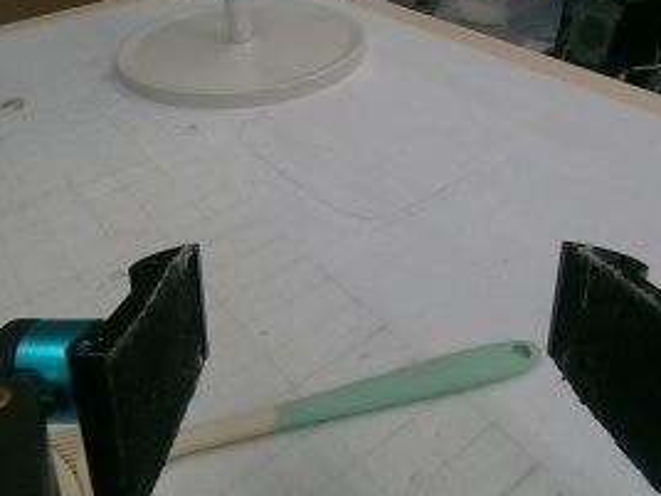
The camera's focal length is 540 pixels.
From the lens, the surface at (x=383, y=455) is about 184 mm away.
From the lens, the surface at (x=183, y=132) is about 363 mm away.
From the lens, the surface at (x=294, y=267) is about 257 mm away.
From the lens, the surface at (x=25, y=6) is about 1661 mm away.
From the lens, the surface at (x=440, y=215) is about 284 mm away.
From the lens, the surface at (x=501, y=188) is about 300 mm away.
